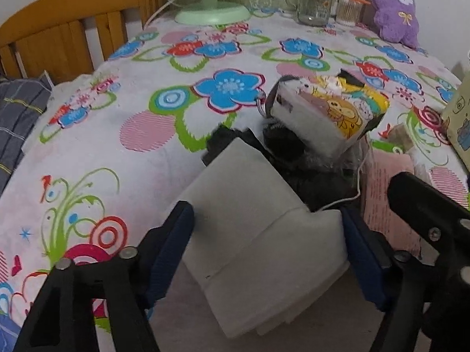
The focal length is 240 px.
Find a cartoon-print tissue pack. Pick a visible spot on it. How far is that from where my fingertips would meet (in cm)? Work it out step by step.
Where the fingertips would meet: pixel (263, 204), depth ≈ 13.1 cm
Cartoon-print tissue pack: pixel (330, 112), depth ≈ 12.4 cm
Forward = object depth - fingertip depth = 12.4 - 13.1 = -0.7 cm
Right of the fingertips ≈ 3.5 cm
Down from the fingertips ≈ -5.0 cm
Distance = √(forward² + right² + down²) = √((-0.7)² + 3.5² + (-5.0)²) = 6.1 cm
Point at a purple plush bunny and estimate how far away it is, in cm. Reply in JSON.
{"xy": [395, 20], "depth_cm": 46.7}
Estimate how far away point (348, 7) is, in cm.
50.8
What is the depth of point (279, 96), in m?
0.141
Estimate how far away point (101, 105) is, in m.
0.227
